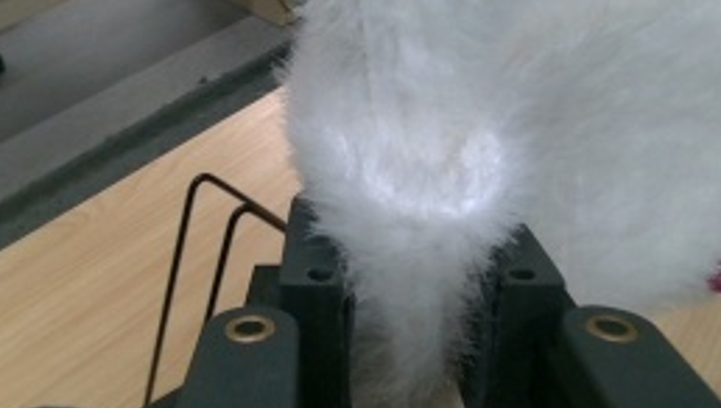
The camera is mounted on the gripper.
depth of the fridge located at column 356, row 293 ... not visible
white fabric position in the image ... column 412, row 325
